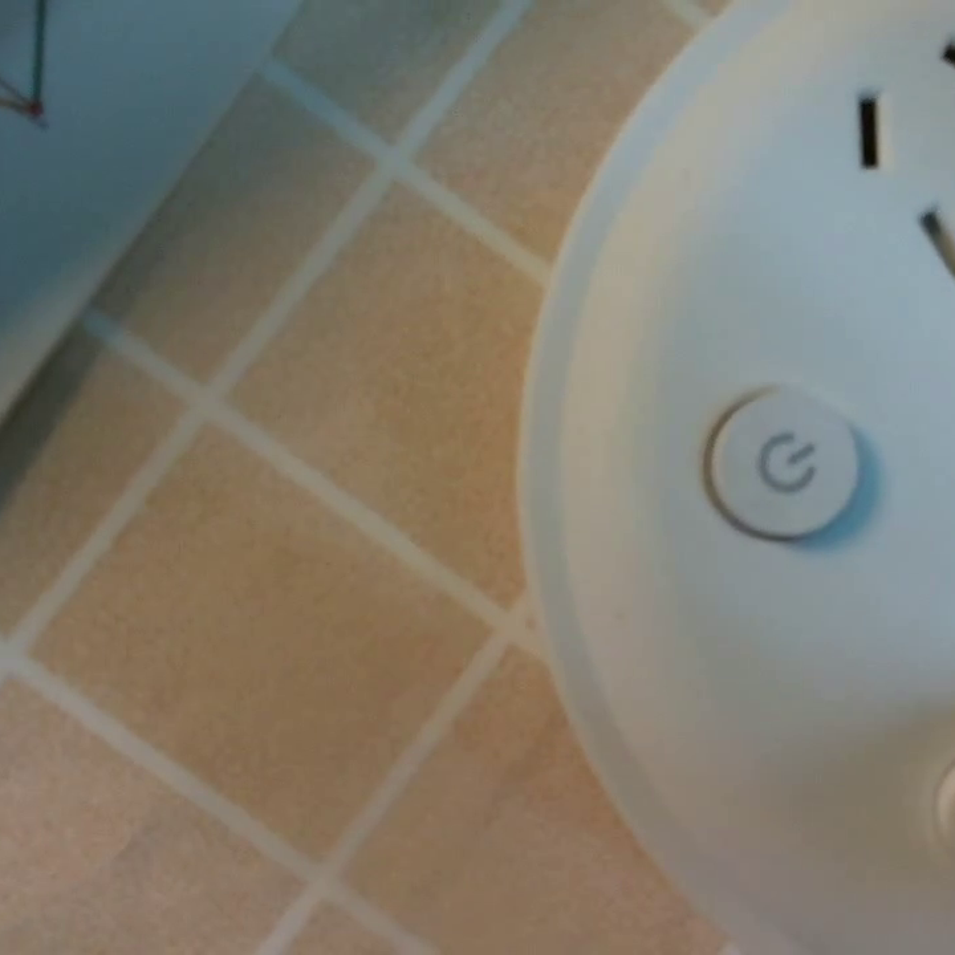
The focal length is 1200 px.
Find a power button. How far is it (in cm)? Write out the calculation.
Pixel: (785, 448)
Opposite edges: (718, 430), (849, 503)
Size in pixels = √((849 − 718)² + (503 − 430)²) = 150 px
Physical size ≈ 1.5 cm
Distance from the camera = focal length × physical size ÷ size in pixels = 1200 × 1.5 ÷ 150 = 12.0 cm
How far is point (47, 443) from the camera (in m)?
0.151
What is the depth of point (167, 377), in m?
0.152
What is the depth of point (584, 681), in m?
0.127
